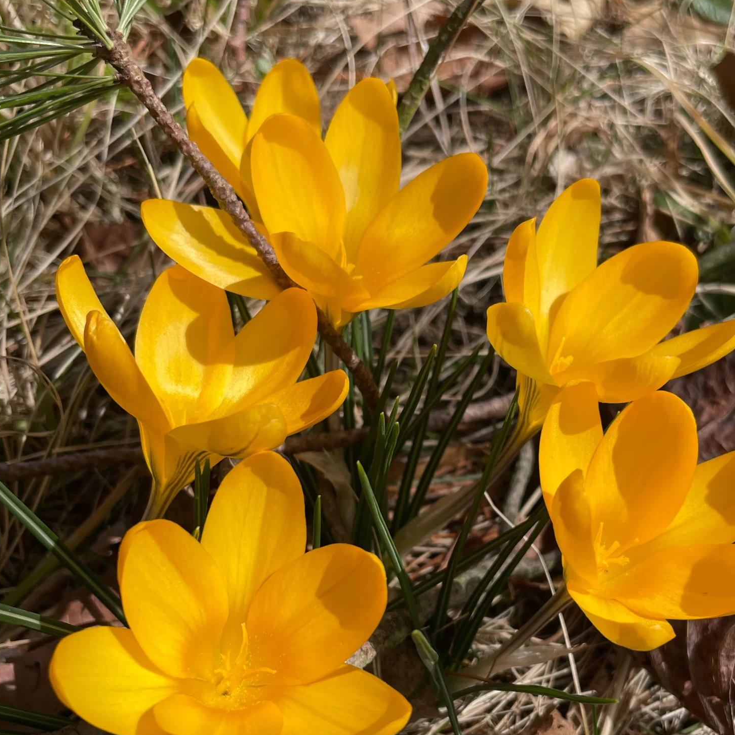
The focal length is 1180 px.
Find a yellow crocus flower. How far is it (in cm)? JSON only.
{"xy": [236, 631], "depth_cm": 19.6}
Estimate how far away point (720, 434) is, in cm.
27.6
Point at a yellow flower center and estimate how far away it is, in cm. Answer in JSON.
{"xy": [236, 679], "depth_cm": 19.3}
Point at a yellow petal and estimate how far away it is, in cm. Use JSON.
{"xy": [365, 156], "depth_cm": 21.8}
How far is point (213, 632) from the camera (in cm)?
19.5
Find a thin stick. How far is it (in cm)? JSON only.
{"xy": [227, 202], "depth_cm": 19.9}
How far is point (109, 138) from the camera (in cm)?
31.2
